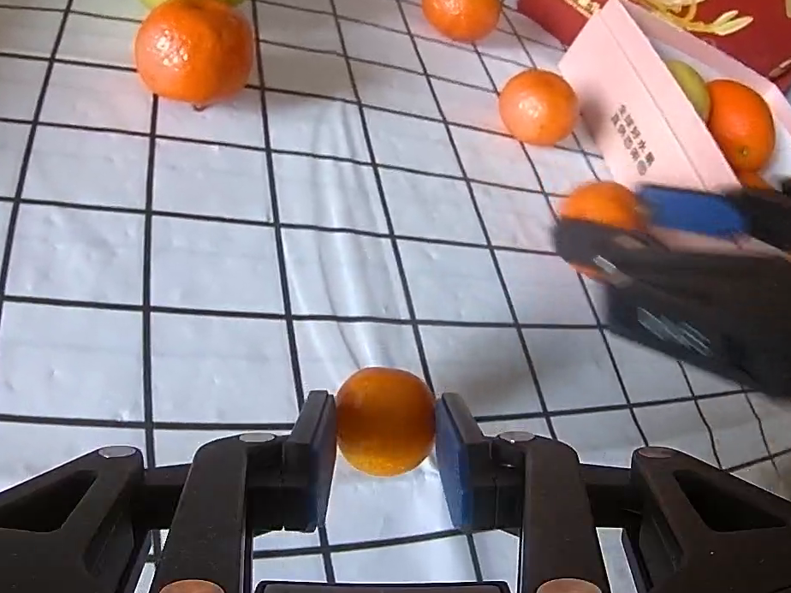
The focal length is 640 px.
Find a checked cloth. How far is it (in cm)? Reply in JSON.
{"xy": [35, 222], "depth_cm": 19.1}
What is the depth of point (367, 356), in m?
0.21
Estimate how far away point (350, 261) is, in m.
0.24
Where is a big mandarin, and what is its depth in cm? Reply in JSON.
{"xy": [193, 48], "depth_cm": 21.9}
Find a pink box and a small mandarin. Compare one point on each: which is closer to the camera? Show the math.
Pink box: pixel (634, 102), depth ~ 34.0 cm
Small mandarin: pixel (383, 420), depth ~ 14.1 cm
Depths: 14.1 < 34.0
Answer: small mandarin
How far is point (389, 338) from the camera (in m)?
0.22
